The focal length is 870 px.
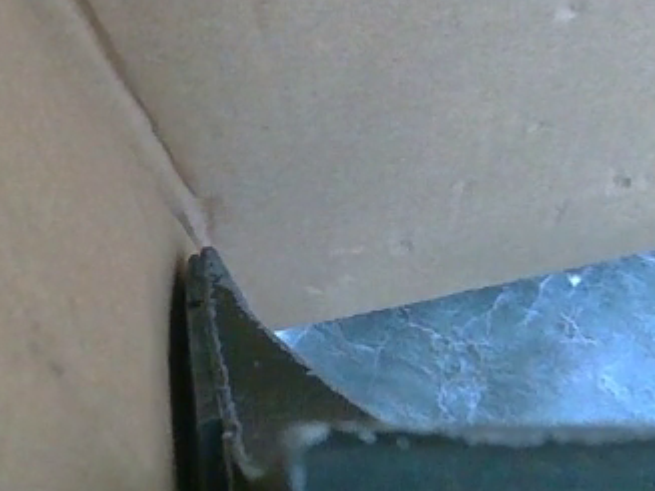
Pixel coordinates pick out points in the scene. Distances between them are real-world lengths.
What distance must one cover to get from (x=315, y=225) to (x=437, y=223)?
28 millimetres

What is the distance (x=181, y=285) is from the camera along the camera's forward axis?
0.132m

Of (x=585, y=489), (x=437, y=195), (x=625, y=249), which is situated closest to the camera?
(x=585, y=489)

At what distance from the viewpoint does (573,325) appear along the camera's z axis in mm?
226

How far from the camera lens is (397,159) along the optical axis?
0.167 m

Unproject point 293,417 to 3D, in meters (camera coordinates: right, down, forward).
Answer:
(-0.003, 0.015, 0.080)

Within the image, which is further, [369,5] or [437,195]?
[437,195]

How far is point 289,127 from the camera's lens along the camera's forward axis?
5.94 inches

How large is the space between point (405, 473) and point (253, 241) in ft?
0.494

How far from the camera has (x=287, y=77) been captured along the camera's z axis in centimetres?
14.0

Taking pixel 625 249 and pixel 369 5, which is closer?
pixel 369 5

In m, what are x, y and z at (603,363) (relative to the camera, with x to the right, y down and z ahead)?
(0.064, 0.027, 0.224)

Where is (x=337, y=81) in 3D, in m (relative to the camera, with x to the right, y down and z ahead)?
(0.001, -0.027, 0.143)

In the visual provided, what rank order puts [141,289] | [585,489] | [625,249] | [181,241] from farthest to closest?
[625,249] → [181,241] → [141,289] → [585,489]

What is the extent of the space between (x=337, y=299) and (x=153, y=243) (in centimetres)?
10.2

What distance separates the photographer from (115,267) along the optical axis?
0.334ft

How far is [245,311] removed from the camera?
11.2 centimetres

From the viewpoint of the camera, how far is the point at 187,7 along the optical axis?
0.406 feet

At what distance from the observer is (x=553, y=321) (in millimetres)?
227

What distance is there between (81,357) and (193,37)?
0.064m

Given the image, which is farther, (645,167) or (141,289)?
(645,167)

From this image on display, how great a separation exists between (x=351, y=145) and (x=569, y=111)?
4.0cm

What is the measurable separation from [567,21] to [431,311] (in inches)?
4.09
